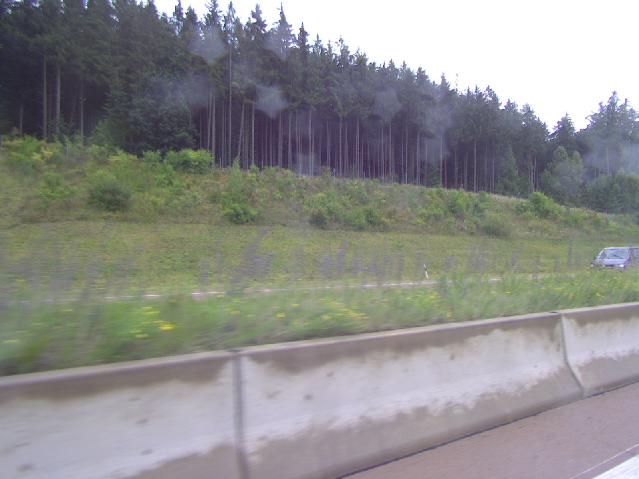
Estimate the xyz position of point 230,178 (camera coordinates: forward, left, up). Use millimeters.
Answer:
(37180, 8311, 5536)

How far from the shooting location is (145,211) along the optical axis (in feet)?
99.7

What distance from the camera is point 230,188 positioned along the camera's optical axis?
37.1 metres

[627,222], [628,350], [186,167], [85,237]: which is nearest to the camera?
[628,350]

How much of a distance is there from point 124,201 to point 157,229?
12.1 feet

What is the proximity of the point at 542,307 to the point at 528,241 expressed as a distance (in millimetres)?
50024

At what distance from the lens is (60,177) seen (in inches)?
1185

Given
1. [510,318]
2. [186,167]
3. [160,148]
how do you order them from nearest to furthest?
[510,318] → [186,167] → [160,148]

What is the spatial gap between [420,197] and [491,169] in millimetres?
34666

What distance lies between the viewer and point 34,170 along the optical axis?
32.4 m

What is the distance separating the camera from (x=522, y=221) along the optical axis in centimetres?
5529

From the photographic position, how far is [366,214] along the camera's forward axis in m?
40.3

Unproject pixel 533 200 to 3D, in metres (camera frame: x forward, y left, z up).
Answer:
(63.52, -35.18, 6.19)

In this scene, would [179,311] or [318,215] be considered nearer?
[179,311]

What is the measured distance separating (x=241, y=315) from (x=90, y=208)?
29922 millimetres

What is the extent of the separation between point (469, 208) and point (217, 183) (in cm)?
3133

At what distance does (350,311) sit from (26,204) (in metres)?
31.4

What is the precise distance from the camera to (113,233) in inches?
1038

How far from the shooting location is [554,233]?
5462cm

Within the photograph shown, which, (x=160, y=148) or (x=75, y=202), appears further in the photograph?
(x=160, y=148)

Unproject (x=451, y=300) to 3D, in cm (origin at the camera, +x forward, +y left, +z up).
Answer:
(419, -142, -63)

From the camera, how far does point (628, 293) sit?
17.4ft

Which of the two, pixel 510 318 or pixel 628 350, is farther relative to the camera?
pixel 628 350
